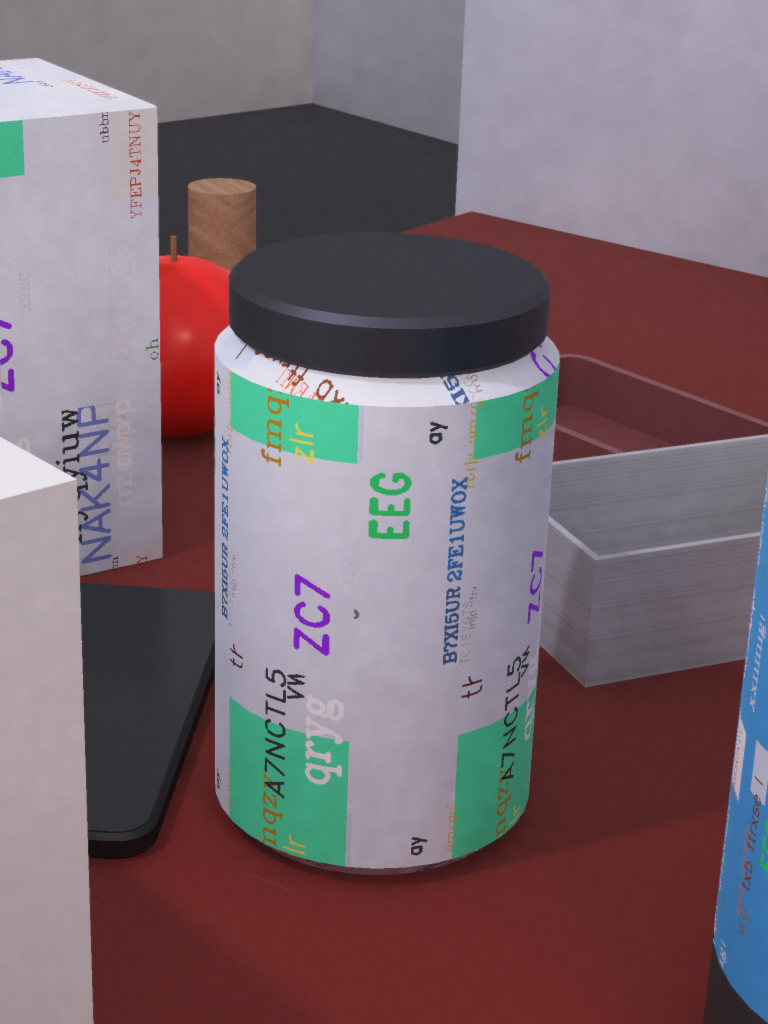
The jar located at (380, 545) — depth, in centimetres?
47.3 centimetres
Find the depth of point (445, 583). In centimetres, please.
48.0 centimetres
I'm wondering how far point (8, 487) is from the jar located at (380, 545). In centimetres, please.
17.3 centimetres
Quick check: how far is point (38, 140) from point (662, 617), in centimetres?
24.7 centimetres
